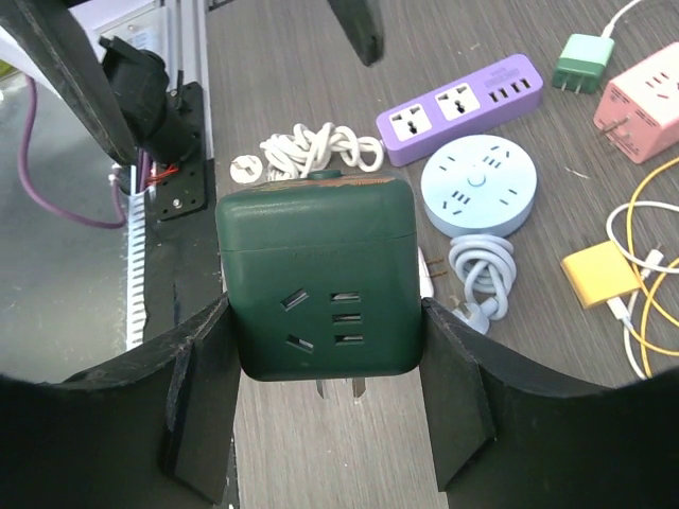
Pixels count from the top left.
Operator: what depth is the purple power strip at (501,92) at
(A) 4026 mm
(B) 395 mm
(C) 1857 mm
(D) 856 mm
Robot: (B)
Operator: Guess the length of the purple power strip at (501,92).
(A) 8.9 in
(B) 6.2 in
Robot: (B)
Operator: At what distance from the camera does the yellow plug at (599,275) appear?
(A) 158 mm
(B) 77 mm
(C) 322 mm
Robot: (C)
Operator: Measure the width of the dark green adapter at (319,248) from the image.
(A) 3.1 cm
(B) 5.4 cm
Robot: (B)
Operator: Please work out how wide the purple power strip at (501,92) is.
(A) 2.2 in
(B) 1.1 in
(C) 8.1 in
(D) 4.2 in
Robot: (A)
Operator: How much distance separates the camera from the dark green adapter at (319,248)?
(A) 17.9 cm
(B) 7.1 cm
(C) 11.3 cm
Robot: (C)
